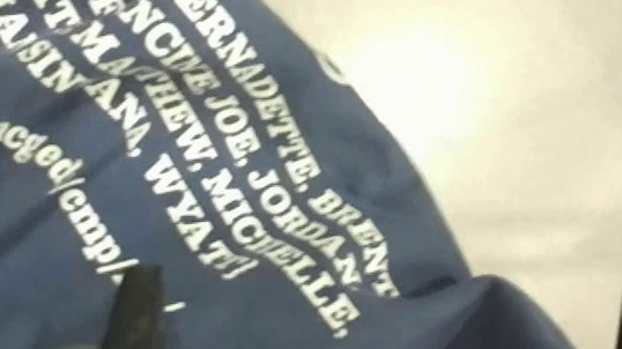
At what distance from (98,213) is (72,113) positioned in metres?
0.035

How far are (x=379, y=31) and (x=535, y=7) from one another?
0.067m

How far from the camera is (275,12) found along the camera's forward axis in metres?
0.306

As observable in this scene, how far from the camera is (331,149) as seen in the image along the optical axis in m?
0.315

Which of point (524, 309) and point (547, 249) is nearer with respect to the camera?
point (524, 309)

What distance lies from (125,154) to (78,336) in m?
0.065

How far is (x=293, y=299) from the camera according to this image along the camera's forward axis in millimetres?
298

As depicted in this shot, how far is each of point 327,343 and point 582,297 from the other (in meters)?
0.117

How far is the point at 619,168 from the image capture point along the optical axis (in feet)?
1.172

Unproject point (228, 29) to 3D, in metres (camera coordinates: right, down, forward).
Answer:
(-0.030, -0.051, 0.299)

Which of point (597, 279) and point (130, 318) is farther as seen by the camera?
point (597, 279)

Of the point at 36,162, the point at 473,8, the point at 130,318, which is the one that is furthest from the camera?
the point at 473,8

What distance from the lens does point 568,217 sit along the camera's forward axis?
34.9cm

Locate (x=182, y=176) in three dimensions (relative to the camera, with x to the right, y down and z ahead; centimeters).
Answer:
(-4.6, 0.1, 29.8)

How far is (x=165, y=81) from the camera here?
11.57 inches

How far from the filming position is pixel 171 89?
0.295m

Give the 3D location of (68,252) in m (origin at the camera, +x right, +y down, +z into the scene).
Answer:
(-0.083, 0.027, 0.283)

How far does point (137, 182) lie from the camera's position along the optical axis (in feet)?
0.960

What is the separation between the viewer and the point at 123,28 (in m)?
0.285

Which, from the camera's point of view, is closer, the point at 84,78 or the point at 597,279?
the point at 84,78

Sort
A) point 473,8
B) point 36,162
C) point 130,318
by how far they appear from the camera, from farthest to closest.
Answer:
point 473,8
point 36,162
point 130,318

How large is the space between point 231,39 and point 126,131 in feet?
0.162

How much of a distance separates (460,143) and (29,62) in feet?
0.537
